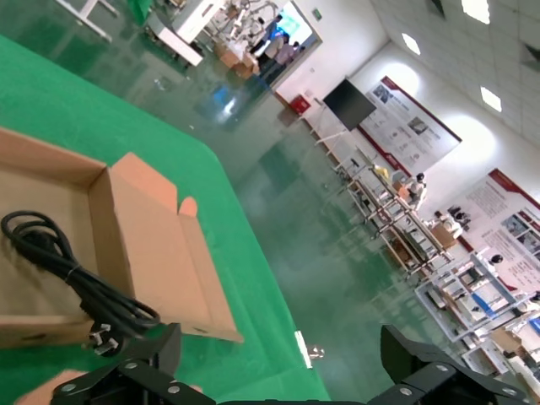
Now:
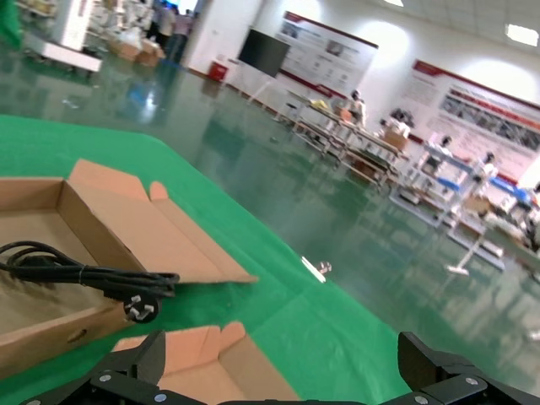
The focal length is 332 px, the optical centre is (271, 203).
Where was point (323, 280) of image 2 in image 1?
[310, 366]
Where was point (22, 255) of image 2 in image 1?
[32, 225]
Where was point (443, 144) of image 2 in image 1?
[492, 261]
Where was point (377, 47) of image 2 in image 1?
[460, 141]
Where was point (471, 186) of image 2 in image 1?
[506, 317]
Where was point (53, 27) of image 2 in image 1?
[177, 16]
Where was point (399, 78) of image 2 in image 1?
[471, 179]
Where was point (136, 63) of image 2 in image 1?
[231, 71]
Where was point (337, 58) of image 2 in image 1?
[417, 136]
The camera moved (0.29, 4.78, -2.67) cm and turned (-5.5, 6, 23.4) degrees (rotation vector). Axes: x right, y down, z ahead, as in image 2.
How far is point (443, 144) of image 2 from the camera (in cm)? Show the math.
In image 1: (492, 261)
Lens distortion: small
With the camera's turn undone = (492, 261) rotated by (5.5, -6, -23.4) degrees = (444, 147)
Disparity in y = 147 − 144 = 3 px, too small to triangulate
Depth ≈ 479.1 cm
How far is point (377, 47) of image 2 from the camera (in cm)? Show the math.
In image 1: (460, 141)
Lens distortion: small
With the camera's turn undone = (460, 141) rotated by (5.5, -6, -23.4) degrees = (377, 49)
Disparity in y = 49 − 47 = 2 px, too small to triangulate
Depth ≈ 544.8 cm
